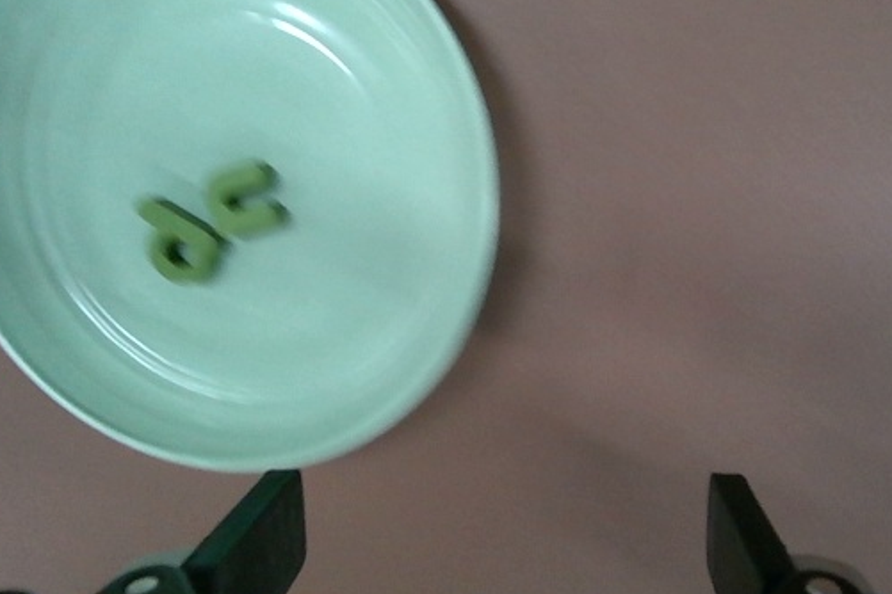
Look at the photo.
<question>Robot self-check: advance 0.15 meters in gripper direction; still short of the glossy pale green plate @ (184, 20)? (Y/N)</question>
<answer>N</answer>
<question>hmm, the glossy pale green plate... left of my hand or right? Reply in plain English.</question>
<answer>Confirmed: left.</answer>
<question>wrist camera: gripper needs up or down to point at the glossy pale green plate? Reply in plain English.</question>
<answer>It has to go up to point at the glossy pale green plate.</answer>
